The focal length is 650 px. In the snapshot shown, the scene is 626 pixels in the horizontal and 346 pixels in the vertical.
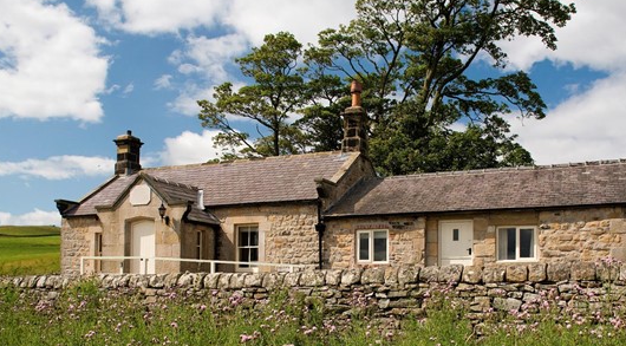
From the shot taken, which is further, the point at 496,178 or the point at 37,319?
the point at 496,178

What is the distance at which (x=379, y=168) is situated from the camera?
28.1 m

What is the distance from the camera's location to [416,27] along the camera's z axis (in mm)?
29674

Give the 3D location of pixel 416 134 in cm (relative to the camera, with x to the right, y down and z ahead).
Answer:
(464, -175, 2907)

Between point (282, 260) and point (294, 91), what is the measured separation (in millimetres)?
16308

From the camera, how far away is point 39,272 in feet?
86.2

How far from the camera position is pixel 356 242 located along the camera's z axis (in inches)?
742

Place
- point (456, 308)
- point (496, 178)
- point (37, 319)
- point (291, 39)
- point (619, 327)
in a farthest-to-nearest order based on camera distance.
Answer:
1. point (291, 39)
2. point (496, 178)
3. point (37, 319)
4. point (456, 308)
5. point (619, 327)

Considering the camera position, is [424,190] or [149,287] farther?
[424,190]

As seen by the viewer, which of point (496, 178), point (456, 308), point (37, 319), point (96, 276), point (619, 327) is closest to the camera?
point (619, 327)

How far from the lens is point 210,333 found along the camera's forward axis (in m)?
8.74

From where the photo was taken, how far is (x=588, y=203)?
635 inches

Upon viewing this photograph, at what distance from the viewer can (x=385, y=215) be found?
1833 centimetres

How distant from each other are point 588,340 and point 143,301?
8444 mm

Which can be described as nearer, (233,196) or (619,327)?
(619,327)

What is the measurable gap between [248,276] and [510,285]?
181 inches

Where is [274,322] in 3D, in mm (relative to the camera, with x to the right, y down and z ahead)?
(-534, 2101, 9167)

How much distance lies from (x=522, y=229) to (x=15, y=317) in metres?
12.1

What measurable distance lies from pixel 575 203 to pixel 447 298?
7831mm

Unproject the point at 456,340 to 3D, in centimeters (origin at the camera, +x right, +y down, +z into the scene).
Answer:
(183, 214, 821)

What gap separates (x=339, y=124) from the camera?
3349 centimetres

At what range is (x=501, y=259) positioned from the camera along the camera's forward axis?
17.2m

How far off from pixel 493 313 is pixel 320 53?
83.2ft
